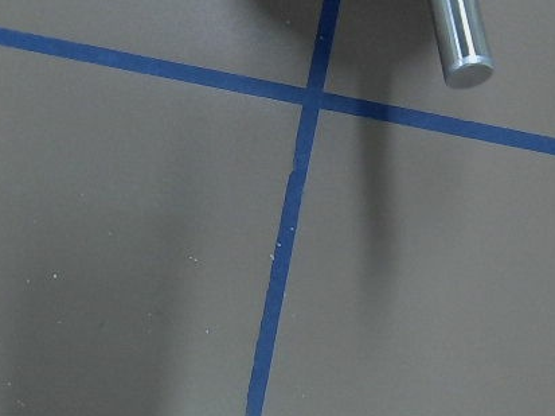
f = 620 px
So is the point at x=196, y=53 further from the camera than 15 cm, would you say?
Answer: yes
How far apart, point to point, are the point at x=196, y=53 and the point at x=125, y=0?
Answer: approximately 5.2 cm
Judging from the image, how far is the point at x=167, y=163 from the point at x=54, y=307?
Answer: approximately 10.4 cm
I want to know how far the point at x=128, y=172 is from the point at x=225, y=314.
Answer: approximately 9.9 cm
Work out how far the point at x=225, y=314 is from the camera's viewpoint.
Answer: approximately 35.3 cm
